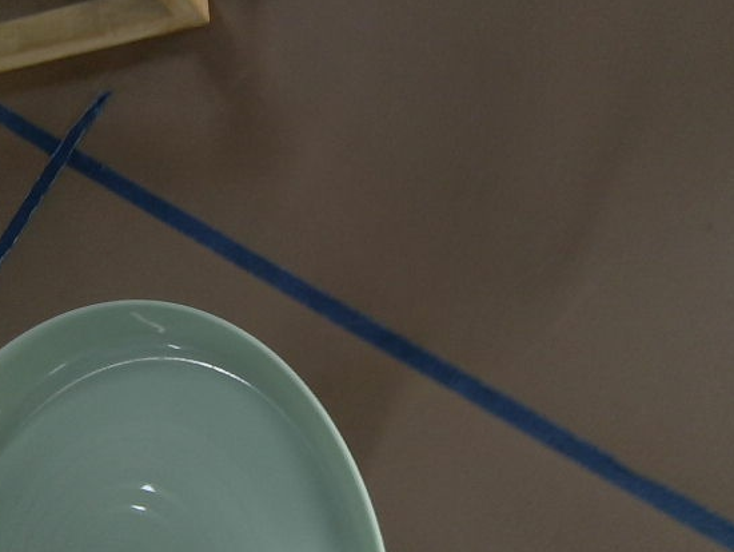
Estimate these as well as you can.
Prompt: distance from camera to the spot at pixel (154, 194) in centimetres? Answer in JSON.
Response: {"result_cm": 29.5}

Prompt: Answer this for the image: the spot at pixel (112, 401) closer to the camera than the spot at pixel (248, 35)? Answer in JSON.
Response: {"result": true}

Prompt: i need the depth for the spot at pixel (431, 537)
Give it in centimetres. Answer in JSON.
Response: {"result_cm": 23.6}

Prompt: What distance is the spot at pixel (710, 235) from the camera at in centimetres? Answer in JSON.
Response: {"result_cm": 23.8}

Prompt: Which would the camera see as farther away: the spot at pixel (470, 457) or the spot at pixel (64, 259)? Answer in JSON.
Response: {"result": "spot at pixel (64, 259)"}

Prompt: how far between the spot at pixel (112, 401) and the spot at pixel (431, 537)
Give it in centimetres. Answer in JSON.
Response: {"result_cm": 12.8}

